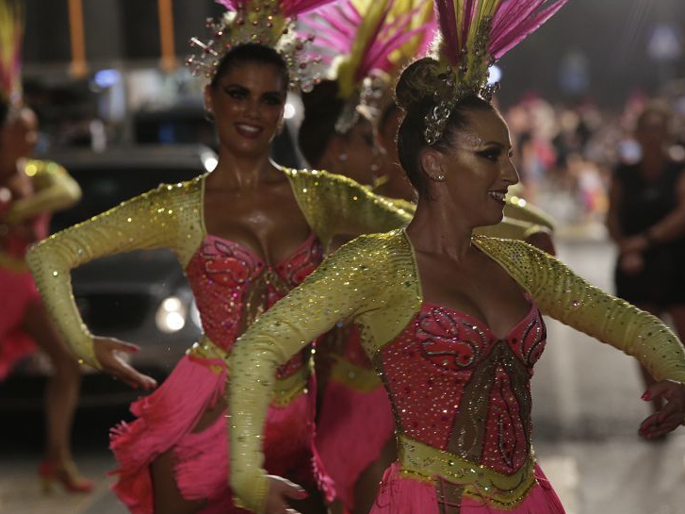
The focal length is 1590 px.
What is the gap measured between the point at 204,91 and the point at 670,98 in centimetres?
3399

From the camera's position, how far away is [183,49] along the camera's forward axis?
25.5 metres

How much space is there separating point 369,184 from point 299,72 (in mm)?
1237

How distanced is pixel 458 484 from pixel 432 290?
456 mm

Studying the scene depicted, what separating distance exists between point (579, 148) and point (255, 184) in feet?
91.8

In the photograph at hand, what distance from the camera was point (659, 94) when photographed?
162 ft

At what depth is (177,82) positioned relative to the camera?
969 inches

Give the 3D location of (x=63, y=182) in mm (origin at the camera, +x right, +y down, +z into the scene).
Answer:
(-1586, -423, 9066)

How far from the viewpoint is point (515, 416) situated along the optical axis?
3.80 m

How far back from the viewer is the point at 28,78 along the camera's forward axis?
862 inches

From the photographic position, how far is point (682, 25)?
142ft

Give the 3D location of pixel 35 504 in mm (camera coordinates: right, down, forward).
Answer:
(-1646, 1323, 8531)

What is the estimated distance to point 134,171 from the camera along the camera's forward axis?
11.2 metres

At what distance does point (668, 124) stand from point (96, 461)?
4.15m

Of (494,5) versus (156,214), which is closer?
(494,5)

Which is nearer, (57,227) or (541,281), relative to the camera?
(541,281)

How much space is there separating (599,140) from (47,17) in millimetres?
13750

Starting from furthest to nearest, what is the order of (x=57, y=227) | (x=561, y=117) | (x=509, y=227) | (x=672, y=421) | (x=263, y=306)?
(x=561, y=117), (x=57, y=227), (x=509, y=227), (x=263, y=306), (x=672, y=421)

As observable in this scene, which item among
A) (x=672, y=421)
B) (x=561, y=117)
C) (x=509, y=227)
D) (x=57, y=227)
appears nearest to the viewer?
(x=672, y=421)

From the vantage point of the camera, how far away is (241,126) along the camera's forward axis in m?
4.79

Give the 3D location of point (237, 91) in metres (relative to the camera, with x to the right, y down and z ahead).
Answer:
(-0.31, -0.50, 4.80)

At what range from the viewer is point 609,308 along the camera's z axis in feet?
12.6

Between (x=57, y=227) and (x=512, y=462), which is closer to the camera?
(x=512, y=462)
